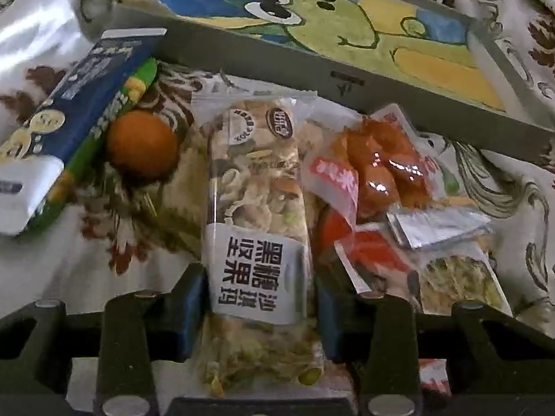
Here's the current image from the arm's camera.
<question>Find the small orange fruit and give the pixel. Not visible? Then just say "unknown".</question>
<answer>column 141, row 146</answer>
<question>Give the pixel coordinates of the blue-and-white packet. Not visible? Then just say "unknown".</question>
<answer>column 61, row 139</answer>
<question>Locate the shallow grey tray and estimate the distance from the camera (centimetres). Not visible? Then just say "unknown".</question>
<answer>column 376, row 84, 29.5 centimetres</answer>
